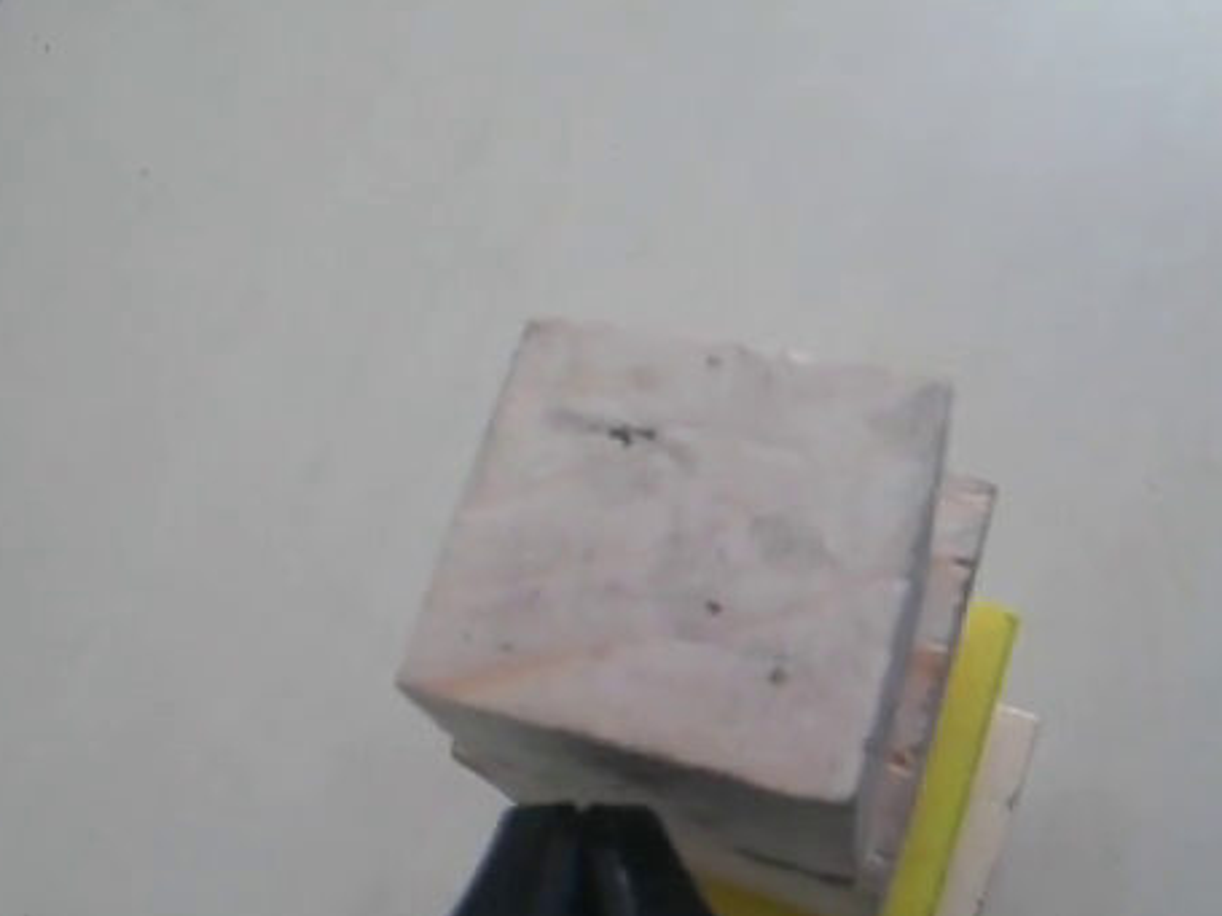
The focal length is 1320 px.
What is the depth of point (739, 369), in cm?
11.3
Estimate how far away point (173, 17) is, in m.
0.465
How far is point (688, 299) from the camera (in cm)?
38.4
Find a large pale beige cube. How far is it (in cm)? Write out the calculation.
Location: (670, 619)
Edge pixels: (447, 539), (910, 633)
Apparent size = √((910 - 447)² + (633 - 539)²) = 472 px
Physical size ≈ 3.9 cm
Distance from the camera = focal length × physical size / apparent size = 1320 × 3.9 / 472 = 10.9 cm
